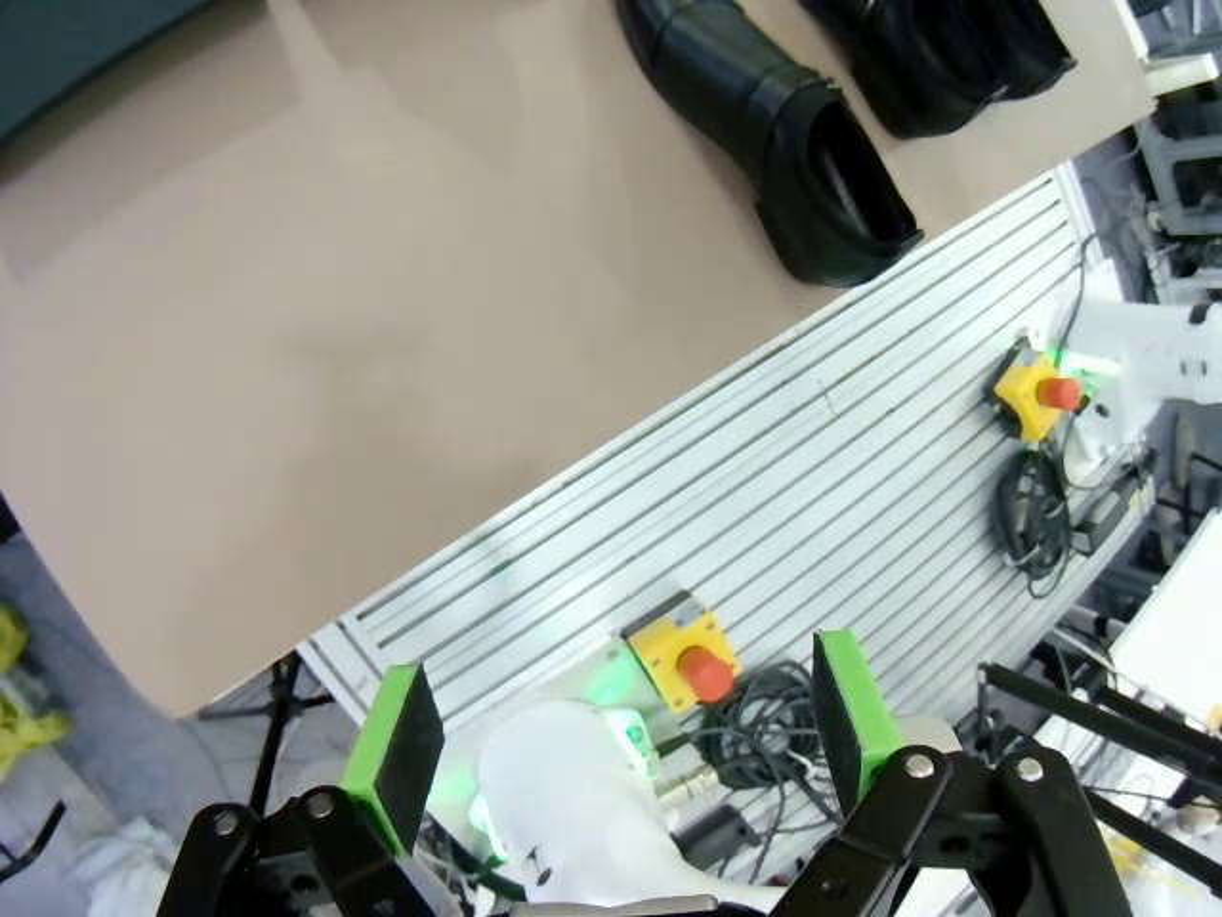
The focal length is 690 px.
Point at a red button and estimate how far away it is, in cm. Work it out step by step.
Position in the image: (711, 677)
Opposite edges: (690, 647), (724, 696)
Size in pixels = sqrt((724 - 690)**2 + (696 - 647)**2) = 60 px
Actual size ~ 5.1 cm
Depth = focal length * actual size / size in pixels = 690 * 5.1 / 60 = 58.6 cm
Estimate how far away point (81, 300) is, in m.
0.319
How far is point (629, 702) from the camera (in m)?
0.622
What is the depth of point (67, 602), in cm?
108.5
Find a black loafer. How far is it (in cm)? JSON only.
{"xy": [833, 211], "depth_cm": 37.4}
